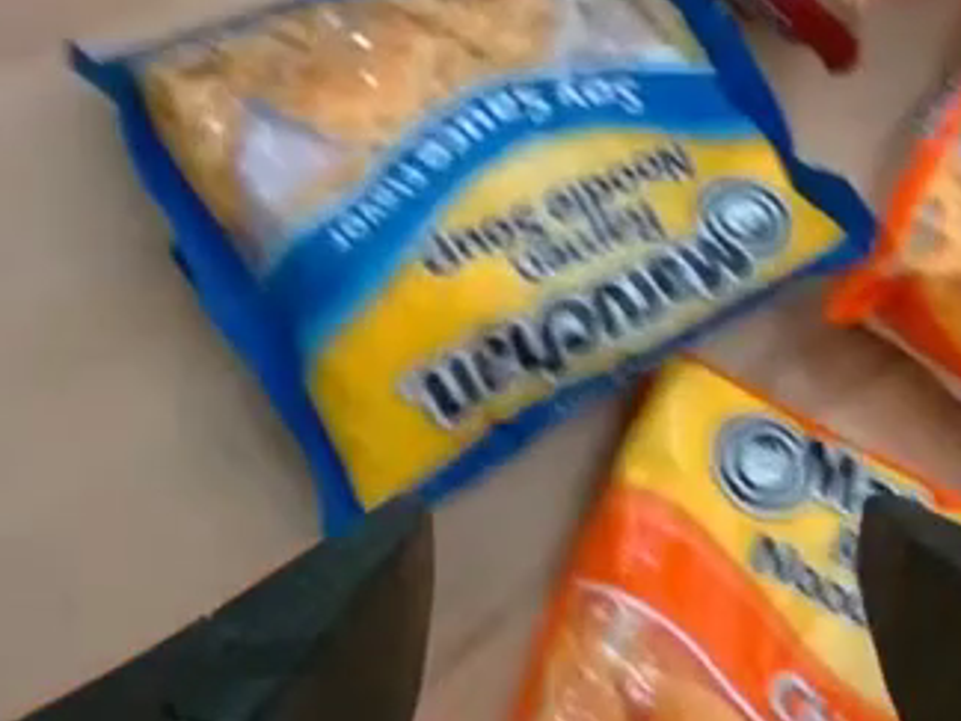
**A cursor meant for the orange packet @ [763, 713] was placed on the blue-and-yellow packet @ [481, 212] by mistake. Which direction, as seen in this photo, corrects it: right or left?**
Right

**Would turning the camera right reduce the error in centring the orange packet @ [763, 713]?**
Yes

